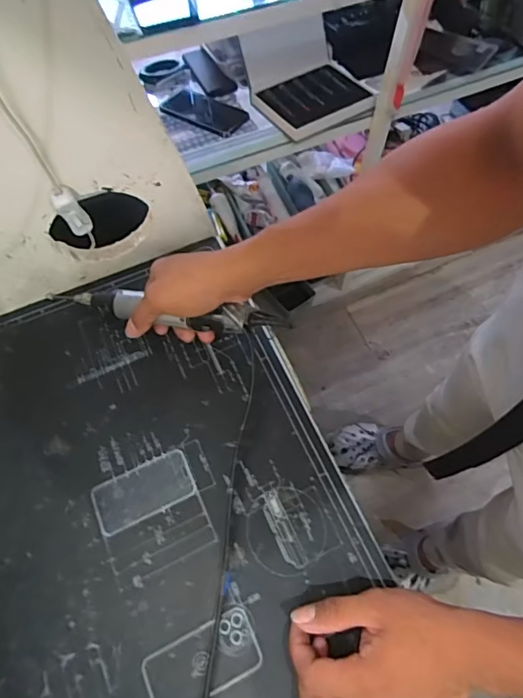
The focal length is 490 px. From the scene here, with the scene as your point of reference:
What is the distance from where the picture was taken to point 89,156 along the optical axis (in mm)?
406

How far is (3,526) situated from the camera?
454mm

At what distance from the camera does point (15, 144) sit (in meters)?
0.37

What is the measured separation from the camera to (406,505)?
122.1 centimetres

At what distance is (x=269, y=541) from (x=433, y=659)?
15.3cm

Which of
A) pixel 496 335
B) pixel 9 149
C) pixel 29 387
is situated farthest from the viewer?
pixel 496 335

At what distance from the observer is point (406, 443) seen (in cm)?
117.0

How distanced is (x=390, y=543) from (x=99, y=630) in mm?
862

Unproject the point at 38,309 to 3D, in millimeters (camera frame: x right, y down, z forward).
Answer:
(-241, -44, 536)

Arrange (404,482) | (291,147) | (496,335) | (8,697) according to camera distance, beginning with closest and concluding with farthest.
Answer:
(8,697) → (496,335) → (291,147) → (404,482)

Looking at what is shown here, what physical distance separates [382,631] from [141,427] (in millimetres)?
270

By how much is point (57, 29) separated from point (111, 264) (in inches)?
10.39

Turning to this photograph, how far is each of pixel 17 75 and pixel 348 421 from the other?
1113 millimetres

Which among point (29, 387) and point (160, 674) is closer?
point (160, 674)

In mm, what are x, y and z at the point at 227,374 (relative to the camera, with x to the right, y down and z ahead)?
(-35, 25, 516)

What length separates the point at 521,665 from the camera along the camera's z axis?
360 millimetres

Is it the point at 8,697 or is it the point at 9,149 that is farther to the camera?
the point at 8,697

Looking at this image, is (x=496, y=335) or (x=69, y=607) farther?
(x=496, y=335)

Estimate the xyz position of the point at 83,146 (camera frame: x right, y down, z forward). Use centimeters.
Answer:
(-14.6, -16.7, 39.5)

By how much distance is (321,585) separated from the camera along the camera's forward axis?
0.44m

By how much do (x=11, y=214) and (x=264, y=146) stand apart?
0.54 meters

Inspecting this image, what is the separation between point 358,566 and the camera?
1.465 ft

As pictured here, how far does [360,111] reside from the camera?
0.87 meters
